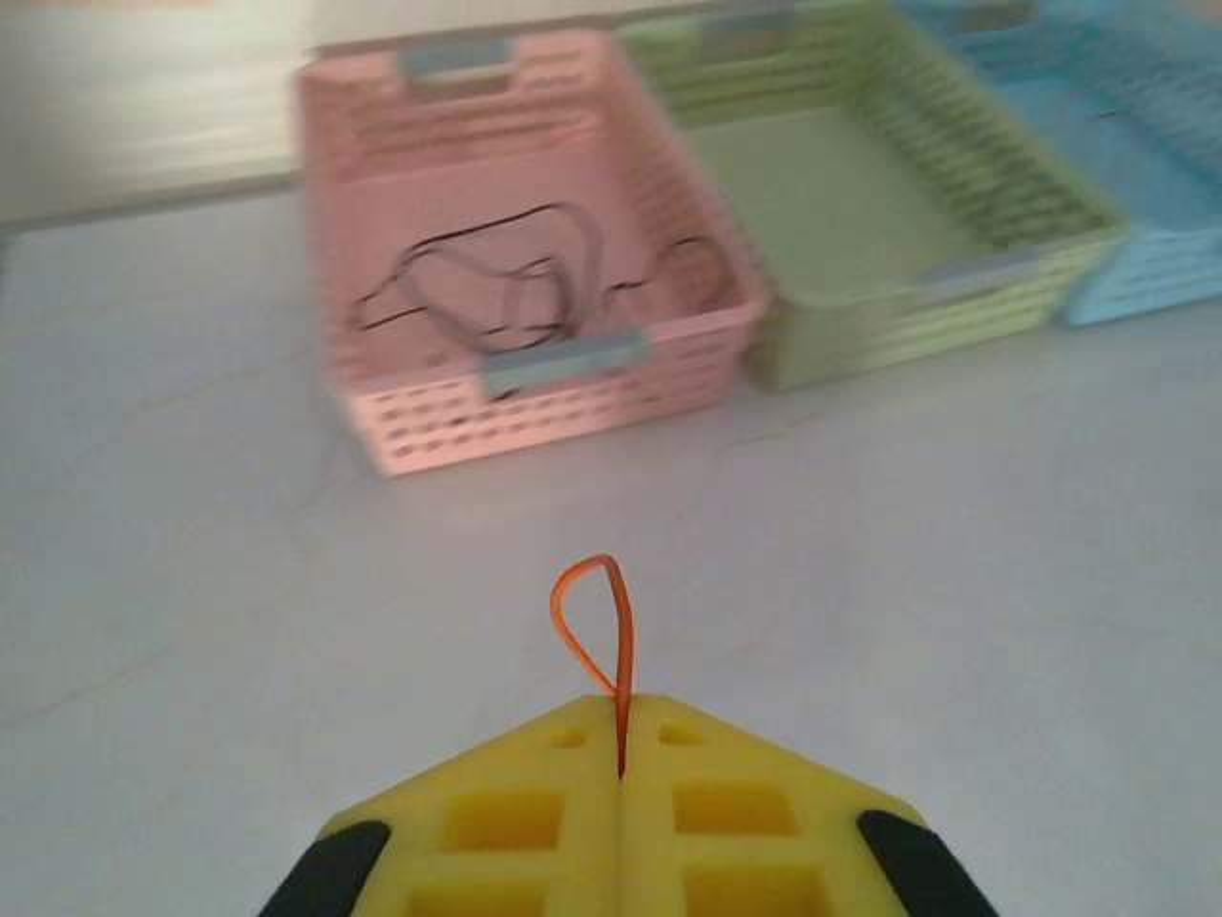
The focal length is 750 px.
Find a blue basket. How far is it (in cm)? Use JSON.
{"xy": [1117, 81], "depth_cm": 60.1}
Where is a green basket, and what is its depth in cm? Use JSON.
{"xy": [913, 224], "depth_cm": 52.5}
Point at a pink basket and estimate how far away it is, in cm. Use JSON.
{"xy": [537, 134], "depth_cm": 55.2}
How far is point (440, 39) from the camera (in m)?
0.515
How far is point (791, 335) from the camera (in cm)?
38.5
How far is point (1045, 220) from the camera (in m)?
0.451
